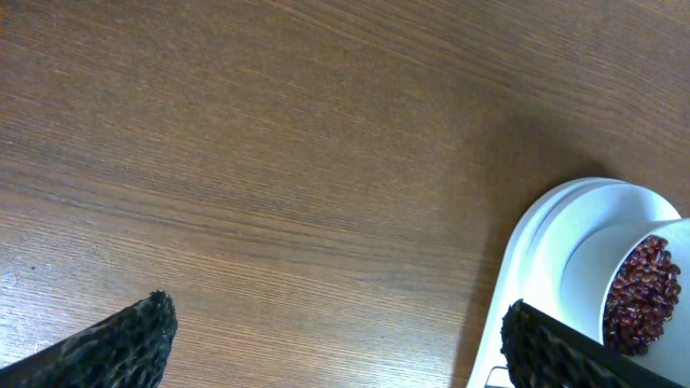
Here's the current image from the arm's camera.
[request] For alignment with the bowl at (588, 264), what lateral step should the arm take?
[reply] Right: 16.1 cm.
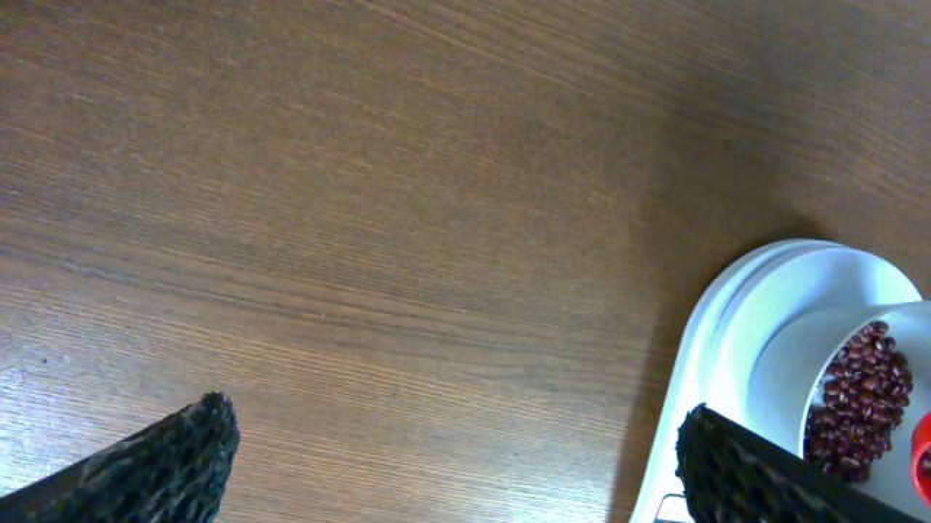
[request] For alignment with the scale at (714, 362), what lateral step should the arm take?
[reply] Right: 13.5 cm.
